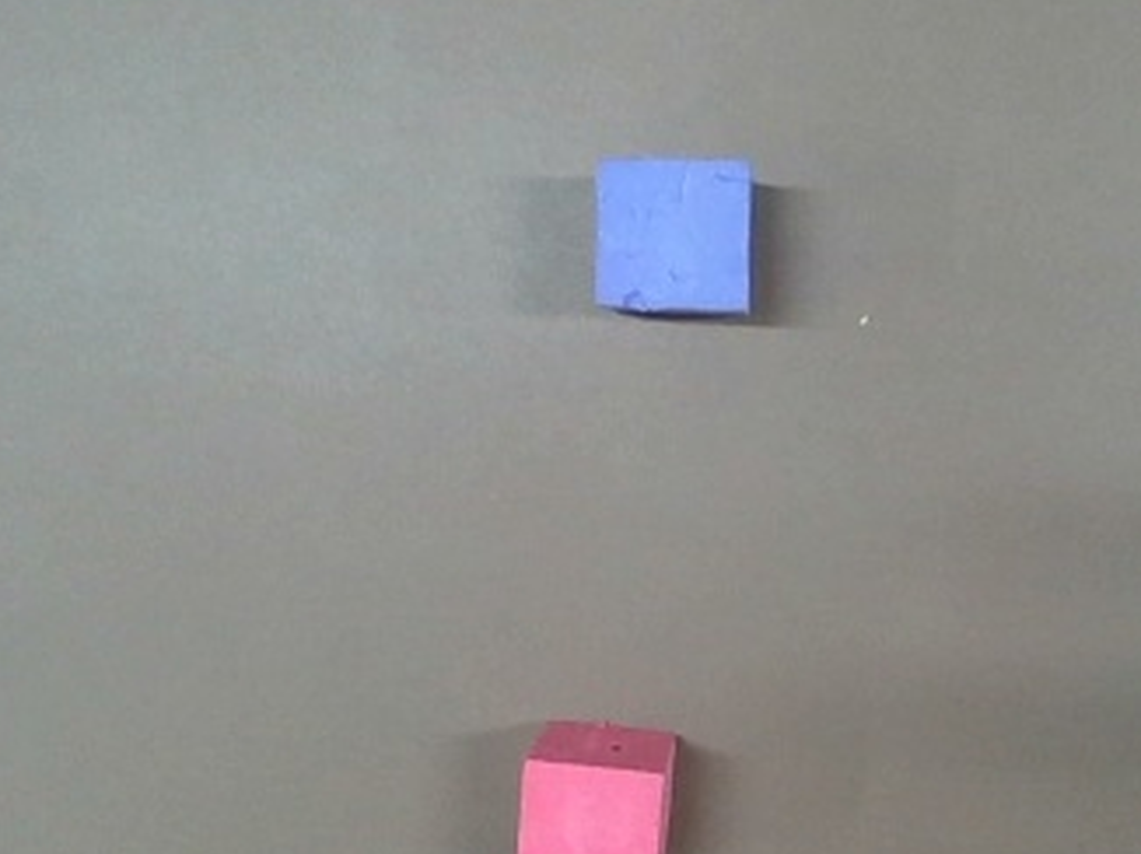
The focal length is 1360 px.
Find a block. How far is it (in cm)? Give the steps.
Position in the image: (596, 782)
Opposite edges: (523, 803), (665, 819)
Apparent size = sqrt((665 - 523)^2 + (819 - 803)^2) = 143 px
Physical size ≈ 6.1 cm
Distance = focal length * physical size / apparent size = 1360 * 6.1 / 143 = 58.0 cm
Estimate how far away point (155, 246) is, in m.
0.600
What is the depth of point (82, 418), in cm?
61.1
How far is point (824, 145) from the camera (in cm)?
58.9
